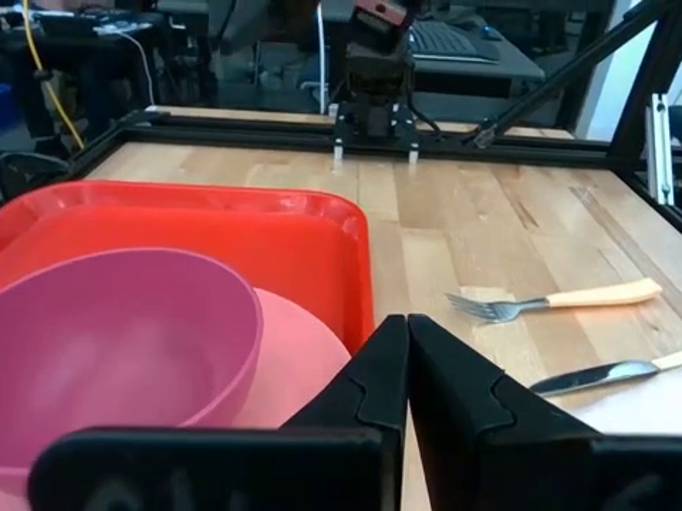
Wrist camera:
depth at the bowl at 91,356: 11 inches
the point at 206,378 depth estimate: 11 inches
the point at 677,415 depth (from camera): 12 inches
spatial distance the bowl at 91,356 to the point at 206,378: 3 inches
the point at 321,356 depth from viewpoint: 12 inches
